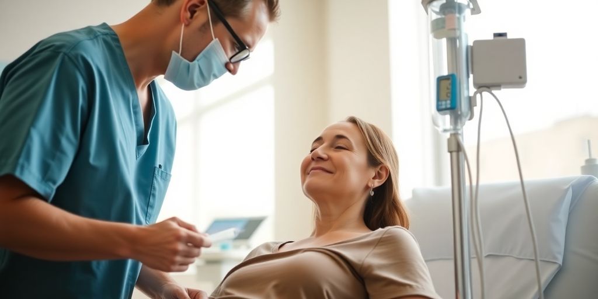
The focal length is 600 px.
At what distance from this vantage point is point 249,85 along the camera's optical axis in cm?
348

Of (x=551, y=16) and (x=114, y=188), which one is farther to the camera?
(x=551, y=16)

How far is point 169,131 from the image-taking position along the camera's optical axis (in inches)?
58.8

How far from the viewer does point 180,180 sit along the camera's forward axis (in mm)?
3248

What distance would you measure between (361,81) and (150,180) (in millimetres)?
2050

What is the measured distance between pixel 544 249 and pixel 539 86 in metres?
1.17

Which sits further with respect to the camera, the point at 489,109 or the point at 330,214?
the point at 489,109

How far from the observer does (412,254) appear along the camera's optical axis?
1401mm

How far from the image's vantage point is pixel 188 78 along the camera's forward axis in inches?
52.1

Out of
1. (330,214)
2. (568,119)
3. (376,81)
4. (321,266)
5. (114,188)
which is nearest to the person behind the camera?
(114,188)

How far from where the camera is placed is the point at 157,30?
1.25m

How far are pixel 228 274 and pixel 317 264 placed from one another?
0.31 metres

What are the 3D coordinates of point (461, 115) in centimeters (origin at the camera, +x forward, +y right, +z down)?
(126, 34, -7)

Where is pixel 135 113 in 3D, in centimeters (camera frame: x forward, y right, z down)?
(130, -36, -8)

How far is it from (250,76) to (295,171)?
0.62 meters

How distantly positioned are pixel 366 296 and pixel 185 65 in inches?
26.9

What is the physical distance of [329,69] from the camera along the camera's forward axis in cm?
361

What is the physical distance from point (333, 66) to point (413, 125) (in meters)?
0.71

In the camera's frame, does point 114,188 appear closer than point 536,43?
Yes

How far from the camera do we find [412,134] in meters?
3.06

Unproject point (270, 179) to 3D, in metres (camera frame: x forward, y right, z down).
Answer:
(3.46, -0.17, 0.17)

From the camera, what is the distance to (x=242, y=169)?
3396 mm

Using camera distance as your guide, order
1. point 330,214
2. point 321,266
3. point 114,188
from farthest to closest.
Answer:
1. point 330,214
2. point 321,266
3. point 114,188
